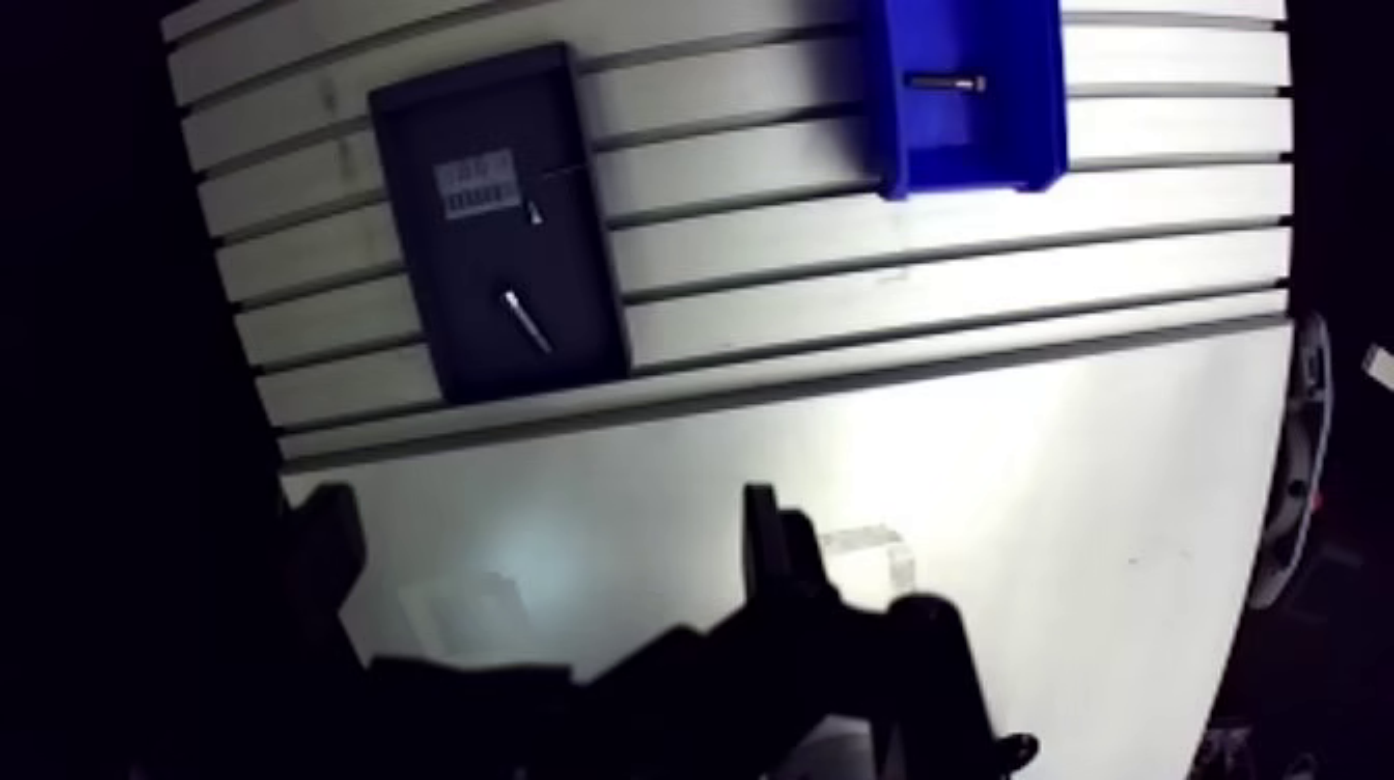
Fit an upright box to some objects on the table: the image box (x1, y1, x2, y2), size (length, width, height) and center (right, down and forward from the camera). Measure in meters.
1. black plastic tray: [369, 44, 631, 402]; [0.212, 0.128, 0.029]; [-0.122, -0.095, 0.473] m

